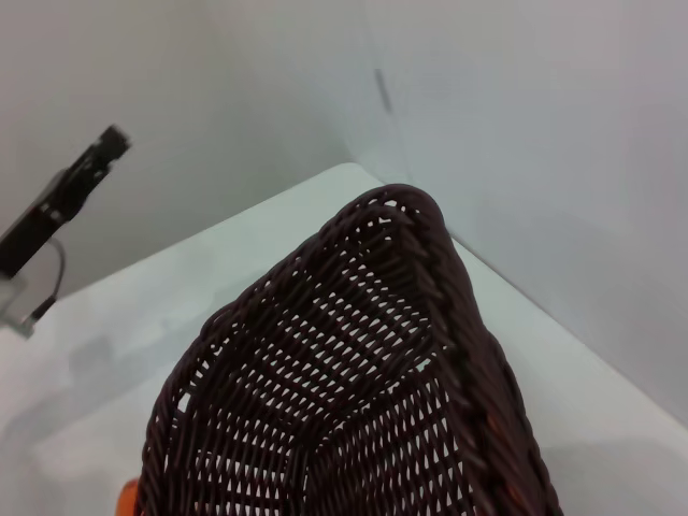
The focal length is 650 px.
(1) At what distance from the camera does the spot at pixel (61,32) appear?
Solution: 738 mm
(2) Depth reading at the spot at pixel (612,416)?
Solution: 447 mm
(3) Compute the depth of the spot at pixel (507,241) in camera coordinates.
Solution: 523 mm
